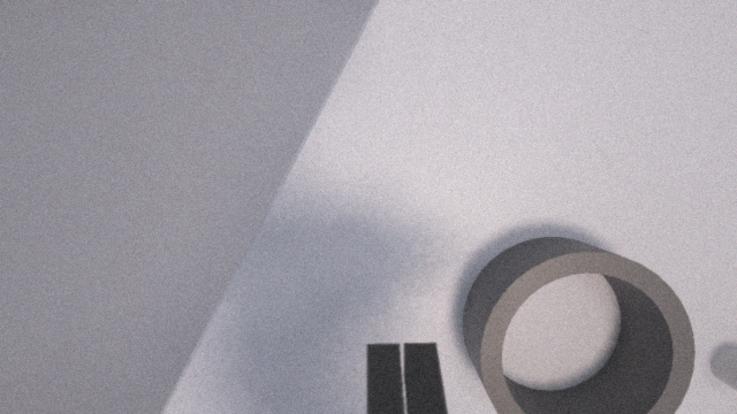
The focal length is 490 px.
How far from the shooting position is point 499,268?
0.807ft

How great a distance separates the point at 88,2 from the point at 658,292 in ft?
3.824

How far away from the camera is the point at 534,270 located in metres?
0.217

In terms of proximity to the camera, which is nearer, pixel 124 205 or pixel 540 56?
pixel 540 56

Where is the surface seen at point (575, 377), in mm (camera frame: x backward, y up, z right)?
(-270, -94, 114)

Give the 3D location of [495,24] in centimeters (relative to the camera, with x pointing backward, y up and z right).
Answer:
(-25.6, 9.5, 6.6)

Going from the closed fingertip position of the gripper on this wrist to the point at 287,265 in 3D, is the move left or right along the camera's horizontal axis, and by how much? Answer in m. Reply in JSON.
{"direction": "left", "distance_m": 0.053}

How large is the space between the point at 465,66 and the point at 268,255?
0.480 ft

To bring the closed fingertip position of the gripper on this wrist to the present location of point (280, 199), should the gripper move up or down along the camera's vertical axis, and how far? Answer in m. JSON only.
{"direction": "up", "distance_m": 0.042}

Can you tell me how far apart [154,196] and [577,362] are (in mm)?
970

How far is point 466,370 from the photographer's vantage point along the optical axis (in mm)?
271

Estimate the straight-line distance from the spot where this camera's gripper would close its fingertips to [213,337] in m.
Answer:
0.177

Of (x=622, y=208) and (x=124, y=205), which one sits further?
(x=124, y=205)

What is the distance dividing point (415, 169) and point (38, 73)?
1.084 metres

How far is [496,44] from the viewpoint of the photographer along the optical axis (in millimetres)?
257

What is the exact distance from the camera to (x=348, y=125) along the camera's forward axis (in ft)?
0.859

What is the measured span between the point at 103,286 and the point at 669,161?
1108 mm

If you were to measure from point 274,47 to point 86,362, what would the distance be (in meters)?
0.799

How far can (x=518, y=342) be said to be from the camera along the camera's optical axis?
26.9cm

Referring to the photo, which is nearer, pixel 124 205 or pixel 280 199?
pixel 280 199

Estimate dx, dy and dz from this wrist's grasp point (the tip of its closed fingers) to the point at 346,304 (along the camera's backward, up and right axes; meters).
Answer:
(-0.143, -0.015, -0.021)

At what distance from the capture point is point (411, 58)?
0.258m

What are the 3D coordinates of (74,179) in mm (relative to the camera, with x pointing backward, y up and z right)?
(-1048, 58, -628)

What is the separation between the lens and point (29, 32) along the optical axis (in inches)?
40.38

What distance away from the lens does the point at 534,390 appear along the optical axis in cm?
26.8
